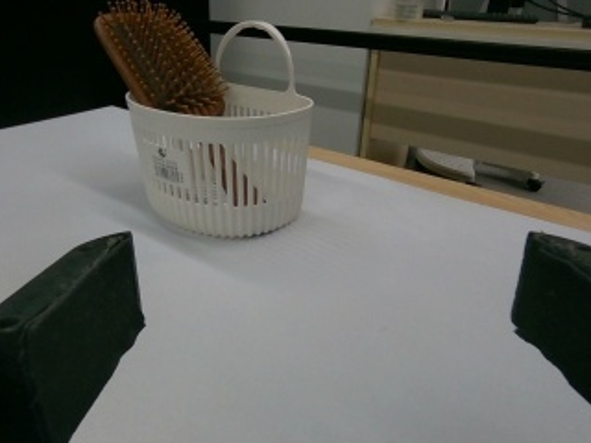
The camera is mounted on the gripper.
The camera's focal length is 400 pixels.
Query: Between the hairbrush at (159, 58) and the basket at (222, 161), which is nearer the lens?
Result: The basket, I think.
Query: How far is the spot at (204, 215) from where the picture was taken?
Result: 12 inches or so.
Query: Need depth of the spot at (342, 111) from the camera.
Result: Roughly 62 inches from the viewpoint.
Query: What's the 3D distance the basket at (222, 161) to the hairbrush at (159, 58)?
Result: About 5 inches apart.
